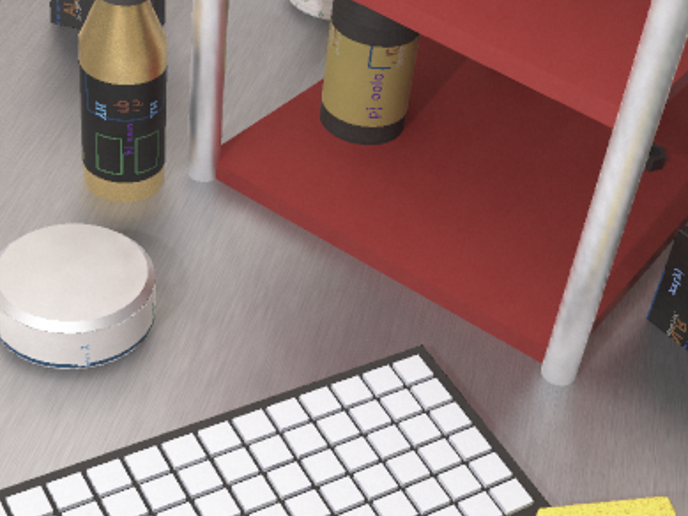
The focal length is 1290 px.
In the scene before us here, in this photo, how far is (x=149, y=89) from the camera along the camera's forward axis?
75.6cm

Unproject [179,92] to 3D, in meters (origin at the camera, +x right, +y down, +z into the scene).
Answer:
(-0.111, -0.112, 0.895)

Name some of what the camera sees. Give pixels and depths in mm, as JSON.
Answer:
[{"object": "bottle", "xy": [122, 85], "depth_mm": 746}]

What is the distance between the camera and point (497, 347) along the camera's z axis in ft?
2.44

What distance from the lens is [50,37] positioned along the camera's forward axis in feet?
3.04

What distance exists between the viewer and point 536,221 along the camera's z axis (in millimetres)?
813

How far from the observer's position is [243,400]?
0.69 metres

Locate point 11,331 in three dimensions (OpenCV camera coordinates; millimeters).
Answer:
(-170, 38, 686)

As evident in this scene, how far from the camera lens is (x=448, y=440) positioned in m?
0.67

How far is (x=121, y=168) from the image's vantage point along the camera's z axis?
78.6 cm

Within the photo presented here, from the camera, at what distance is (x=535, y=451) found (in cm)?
68.6
